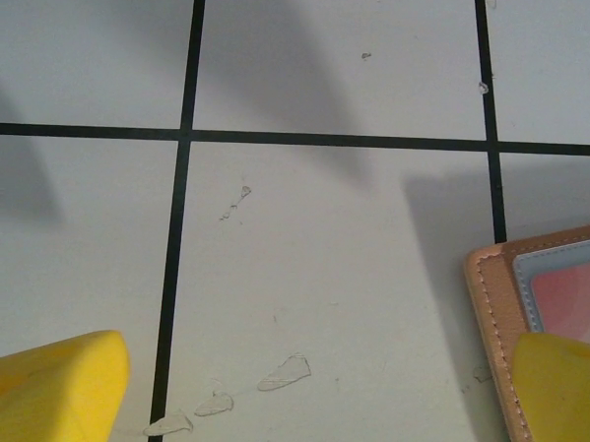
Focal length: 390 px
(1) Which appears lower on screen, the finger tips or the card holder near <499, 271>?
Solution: the finger tips
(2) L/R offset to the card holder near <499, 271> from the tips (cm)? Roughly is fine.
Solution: right: 5 cm
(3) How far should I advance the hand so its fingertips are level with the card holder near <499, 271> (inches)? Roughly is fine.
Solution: 1 in
